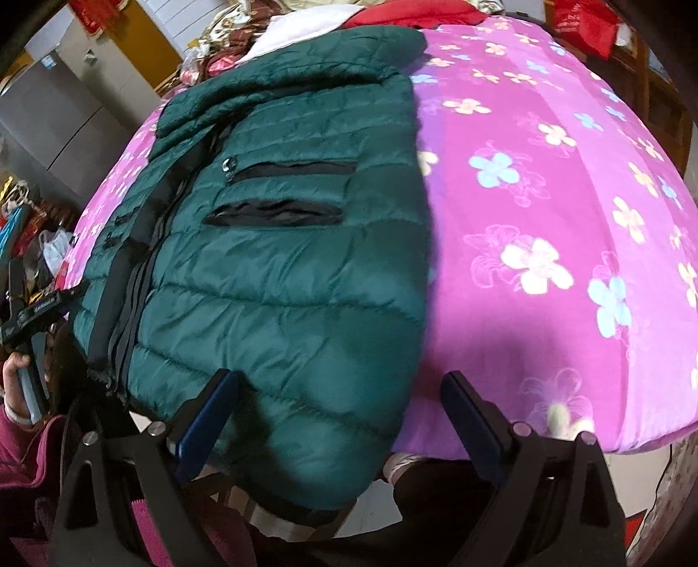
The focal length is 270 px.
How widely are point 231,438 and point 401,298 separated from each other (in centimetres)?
9.3

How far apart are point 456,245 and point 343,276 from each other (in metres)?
0.07

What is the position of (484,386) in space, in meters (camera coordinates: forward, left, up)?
(0.108, -0.069, -0.042)

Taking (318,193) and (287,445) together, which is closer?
(287,445)

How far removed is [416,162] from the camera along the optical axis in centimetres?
14.1

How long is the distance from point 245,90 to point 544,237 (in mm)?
350

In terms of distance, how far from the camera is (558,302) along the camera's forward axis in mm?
106

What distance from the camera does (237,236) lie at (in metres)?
0.15

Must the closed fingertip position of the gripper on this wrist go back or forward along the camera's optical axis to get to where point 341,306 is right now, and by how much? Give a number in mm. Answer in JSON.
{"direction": "back", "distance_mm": 22}

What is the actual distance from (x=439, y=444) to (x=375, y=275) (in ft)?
0.28

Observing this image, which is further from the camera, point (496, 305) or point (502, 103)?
point (502, 103)

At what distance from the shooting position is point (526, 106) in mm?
166

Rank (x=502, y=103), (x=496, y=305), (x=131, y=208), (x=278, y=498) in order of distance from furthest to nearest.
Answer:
(x=131, y=208) > (x=502, y=103) > (x=496, y=305) > (x=278, y=498)

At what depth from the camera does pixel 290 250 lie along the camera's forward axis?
12.8cm

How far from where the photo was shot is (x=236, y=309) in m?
0.13

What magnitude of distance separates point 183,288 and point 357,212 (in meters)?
0.12

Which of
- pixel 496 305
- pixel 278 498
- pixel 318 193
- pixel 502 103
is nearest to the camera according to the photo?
pixel 278 498

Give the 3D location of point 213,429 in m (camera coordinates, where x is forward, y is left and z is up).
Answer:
(0.082, 0.045, -0.048)

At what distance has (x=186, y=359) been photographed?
0.13 metres

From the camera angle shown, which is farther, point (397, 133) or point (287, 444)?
point (397, 133)

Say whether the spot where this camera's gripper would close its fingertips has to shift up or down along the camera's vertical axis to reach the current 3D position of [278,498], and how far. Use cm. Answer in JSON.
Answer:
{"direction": "down", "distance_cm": 4.2}

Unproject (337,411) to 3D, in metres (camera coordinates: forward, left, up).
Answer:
(0.088, 0.000, -0.040)

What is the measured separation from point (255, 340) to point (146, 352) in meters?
0.10

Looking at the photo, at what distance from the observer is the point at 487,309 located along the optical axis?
12.0 centimetres

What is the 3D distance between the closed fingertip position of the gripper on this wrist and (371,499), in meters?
0.63

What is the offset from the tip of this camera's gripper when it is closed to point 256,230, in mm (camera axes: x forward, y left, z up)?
(17, 48, 76)

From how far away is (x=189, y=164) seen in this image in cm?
23.8
